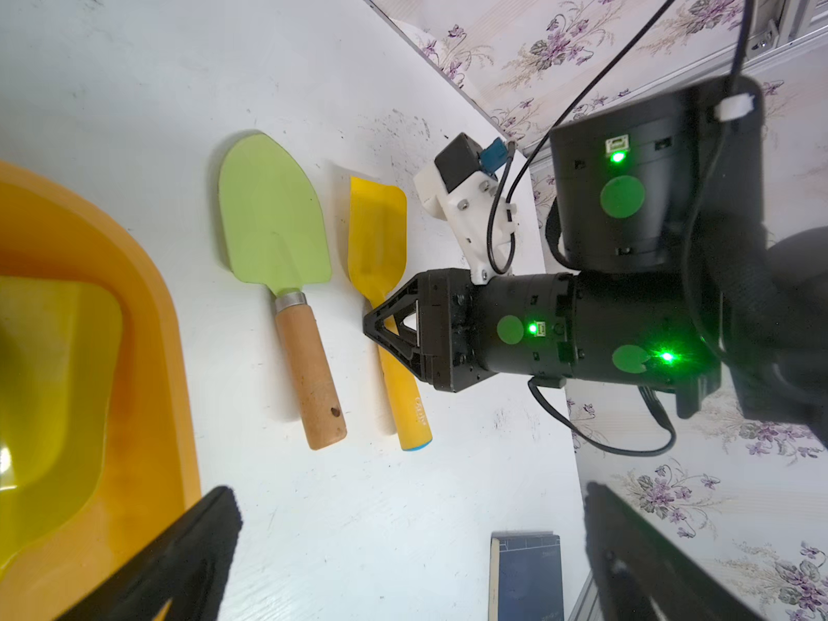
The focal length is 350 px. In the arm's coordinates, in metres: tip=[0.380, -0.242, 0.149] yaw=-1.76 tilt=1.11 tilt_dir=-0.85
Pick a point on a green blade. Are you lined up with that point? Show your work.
Green blade: at (270, 205)
Going straight down, the gripper lands at: (206, 467)
Error right in the image ≈ 0.010 m
Error up in the image ≈ 0.148 m
Image right, in the arm's axes = (cos(yaw), sin(yaw)) = (cos(-1.76), sin(-1.76)) = (-0.188, -0.982)
Image up, in the arm's axes = (-sin(yaw), cos(yaw)) = (0.982, -0.188)
Move = error right × image right + error up × image up = 0.010 × (-0.188, -0.982) + 0.148 × (0.982, -0.188) = (0.143, -0.038) m
New position = tip + move = (0.380, -0.242) + (0.143, -0.038) = (0.523, -0.280) m
Length of the move = √(0.143² + (-0.038)²) = 0.148 m
Lined up (within 0.02 m)? 0.148 ≥ 0.02, so no
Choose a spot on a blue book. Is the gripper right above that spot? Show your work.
Blue book: at (525, 557)
Going straight down, the gripper lands at: (206, 467)
Error right in the image ≈ 0.360 m
Error up in the image ≈ -0.117 m
Image right, in the arm's axes = (cos(yaw), sin(yaw)) = (cos(-1.76), sin(-1.76)) = (-0.188, -0.982)
Image up, in the arm's axes = (-sin(yaw), cos(yaw)) = (0.982, -0.188)
Move = error right × image right + error up × image up = 0.360 × (-0.188, -0.982) + (-0.117) × (0.982, -0.188) = (-0.183, -0.332) m
New position = tip + move = (0.380, -0.242) + (-0.183, -0.332) = (0.197, -0.574) m
Length of the move = √((-0.183)² + (-0.332)²) = 0.379 m
Lined up (within 0.02 m)? 0.379 ≥ 0.02, so no
